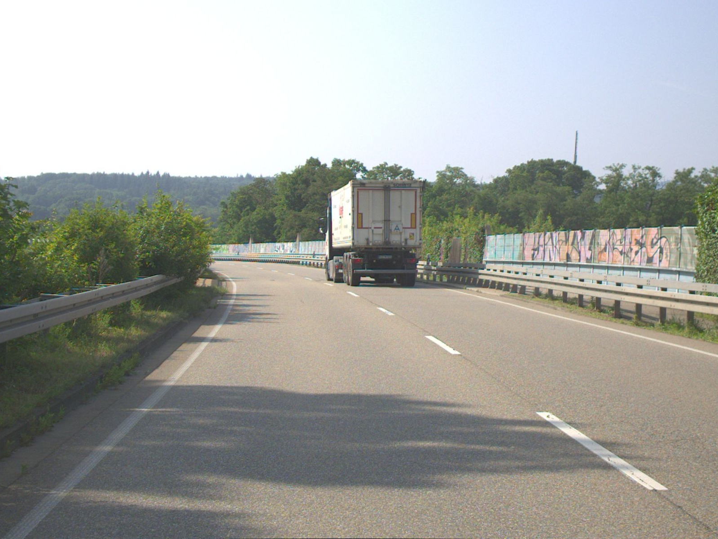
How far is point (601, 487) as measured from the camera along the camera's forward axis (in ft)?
32.7

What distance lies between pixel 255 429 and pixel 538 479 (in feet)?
11.3

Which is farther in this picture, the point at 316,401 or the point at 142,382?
the point at 142,382

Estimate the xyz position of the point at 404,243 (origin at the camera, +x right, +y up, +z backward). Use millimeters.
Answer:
(1595, 922, -54517)

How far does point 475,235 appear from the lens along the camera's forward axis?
79.2 metres

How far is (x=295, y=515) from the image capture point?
28.9 ft

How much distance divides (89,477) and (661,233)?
115ft

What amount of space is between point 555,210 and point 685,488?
211 ft

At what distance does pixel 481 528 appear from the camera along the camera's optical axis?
845cm

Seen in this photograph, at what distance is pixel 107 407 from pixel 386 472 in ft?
16.1

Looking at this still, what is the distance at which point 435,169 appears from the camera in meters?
54.6

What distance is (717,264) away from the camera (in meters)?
37.5

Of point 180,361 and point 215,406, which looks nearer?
point 215,406

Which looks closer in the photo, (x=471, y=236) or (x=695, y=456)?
(x=695, y=456)

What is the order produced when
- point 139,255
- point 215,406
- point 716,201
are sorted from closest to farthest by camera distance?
1. point 215,406
2. point 139,255
3. point 716,201

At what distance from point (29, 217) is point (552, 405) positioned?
605 centimetres

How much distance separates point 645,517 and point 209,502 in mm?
2583

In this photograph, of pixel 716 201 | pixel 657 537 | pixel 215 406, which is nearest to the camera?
pixel 657 537

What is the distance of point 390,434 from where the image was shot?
1269cm

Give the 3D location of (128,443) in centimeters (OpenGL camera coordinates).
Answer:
(-180, -134, -1199)

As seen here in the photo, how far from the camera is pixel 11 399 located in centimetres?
1323

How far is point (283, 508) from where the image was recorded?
9.06 m

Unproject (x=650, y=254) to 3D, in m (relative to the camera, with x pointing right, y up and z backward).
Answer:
(8.45, 0.43, -44.72)
